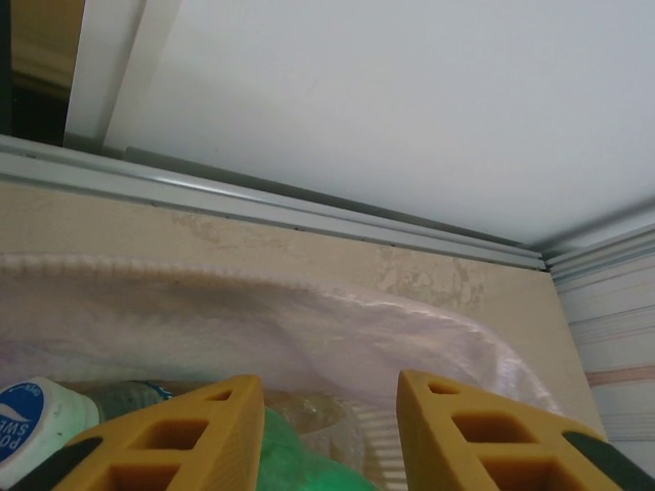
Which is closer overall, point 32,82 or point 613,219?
point 32,82

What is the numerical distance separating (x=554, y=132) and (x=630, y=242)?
0.434 metres

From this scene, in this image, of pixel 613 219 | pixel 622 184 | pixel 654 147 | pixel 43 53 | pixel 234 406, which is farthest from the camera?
pixel 613 219

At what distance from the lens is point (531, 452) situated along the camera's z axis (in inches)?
2.29

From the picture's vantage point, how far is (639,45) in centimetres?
42.0

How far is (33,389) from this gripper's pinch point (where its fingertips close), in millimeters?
100

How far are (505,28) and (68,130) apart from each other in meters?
0.468

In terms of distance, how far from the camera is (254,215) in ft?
1.577

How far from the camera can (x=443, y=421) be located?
6.7 centimetres

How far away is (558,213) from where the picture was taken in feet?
2.686

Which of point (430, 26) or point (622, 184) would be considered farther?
point (622, 184)

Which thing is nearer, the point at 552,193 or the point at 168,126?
the point at 168,126

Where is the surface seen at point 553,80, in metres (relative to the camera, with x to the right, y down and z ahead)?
(0.264, -0.187, 0.453)

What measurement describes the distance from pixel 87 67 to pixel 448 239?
1.915ft

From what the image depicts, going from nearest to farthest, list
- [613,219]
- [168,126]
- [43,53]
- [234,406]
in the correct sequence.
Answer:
[234,406] → [43,53] → [168,126] → [613,219]

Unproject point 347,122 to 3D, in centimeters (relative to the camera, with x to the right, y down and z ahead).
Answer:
(2.9, -14.6, 48.3)

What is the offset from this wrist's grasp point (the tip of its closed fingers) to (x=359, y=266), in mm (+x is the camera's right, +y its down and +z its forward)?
(49, -2, 455)

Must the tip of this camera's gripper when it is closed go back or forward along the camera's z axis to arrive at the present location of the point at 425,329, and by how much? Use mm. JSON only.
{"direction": "forward", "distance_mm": 48}

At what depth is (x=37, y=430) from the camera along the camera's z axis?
0.119m

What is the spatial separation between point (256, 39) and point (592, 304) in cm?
88.5

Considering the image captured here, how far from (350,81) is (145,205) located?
24.9 centimetres

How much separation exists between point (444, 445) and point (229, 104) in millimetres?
434

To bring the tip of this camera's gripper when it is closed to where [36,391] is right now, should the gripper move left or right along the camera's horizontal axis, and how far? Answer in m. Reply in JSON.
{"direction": "left", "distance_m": 0.092}

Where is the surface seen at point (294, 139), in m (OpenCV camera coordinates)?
(-0.037, -0.130, 0.501)

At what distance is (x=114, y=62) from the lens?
1.209 ft

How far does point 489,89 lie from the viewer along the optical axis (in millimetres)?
455

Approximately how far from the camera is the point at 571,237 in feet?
2.985
